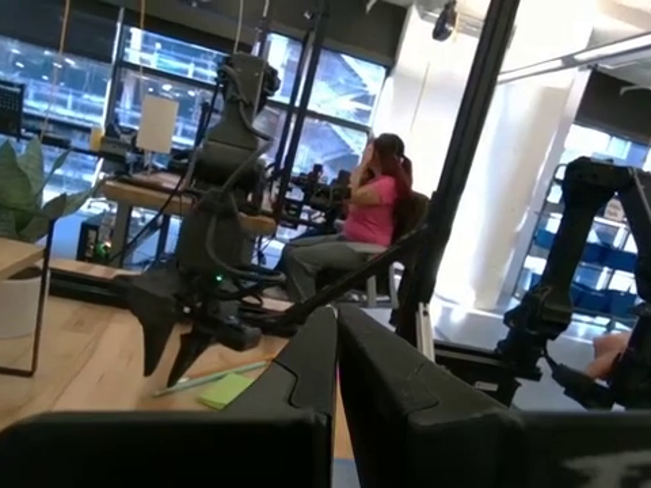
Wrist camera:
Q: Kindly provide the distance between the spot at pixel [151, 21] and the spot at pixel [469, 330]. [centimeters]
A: 370.0 cm
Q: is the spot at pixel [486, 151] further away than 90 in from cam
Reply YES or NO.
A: YES
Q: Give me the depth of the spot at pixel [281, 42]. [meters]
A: 3.660 m
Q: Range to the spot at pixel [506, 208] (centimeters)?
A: 448.1 cm
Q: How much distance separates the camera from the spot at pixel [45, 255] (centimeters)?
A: 44.4 cm
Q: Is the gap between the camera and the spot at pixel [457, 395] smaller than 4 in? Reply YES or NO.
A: YES
